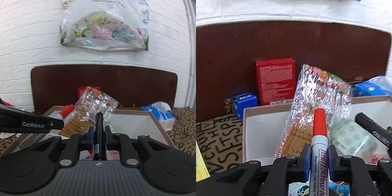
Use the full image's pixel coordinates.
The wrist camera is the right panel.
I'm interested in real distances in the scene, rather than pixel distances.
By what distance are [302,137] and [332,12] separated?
0.445 metres

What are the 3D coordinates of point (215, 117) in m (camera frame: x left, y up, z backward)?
(0.227, -0.051, -0.452)

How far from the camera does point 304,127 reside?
25.2 centimetres

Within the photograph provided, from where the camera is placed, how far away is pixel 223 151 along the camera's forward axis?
32.5 centimetres

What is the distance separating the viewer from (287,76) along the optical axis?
44.5cm

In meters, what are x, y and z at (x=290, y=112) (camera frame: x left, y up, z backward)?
(0.006, -0.021, -0.255)

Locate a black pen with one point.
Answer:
(374,130)

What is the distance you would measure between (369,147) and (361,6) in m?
0.539

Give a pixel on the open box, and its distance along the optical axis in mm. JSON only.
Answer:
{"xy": [266, 110], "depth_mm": 267}

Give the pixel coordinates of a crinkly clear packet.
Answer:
(314, 99)

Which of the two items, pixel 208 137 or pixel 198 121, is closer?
pixel 208 137

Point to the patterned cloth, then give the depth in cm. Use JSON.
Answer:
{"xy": [222, 136], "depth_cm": 36.8}

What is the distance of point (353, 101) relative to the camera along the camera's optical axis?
0.304 m

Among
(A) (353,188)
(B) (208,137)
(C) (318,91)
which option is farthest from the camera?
(B) (208,137)

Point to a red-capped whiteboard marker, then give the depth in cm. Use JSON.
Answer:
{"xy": [319, 151], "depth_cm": 13.1}

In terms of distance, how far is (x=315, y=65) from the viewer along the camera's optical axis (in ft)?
1.740

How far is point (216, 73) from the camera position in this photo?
1.340 ft

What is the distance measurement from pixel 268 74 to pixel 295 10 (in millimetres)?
206

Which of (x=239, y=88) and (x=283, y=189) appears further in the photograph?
(x=239, y=88)

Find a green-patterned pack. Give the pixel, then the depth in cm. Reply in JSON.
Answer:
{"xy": [348, 140], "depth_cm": 25.9}

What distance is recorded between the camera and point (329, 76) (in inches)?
11.20

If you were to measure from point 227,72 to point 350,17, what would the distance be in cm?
45.1

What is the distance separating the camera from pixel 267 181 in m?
0.073
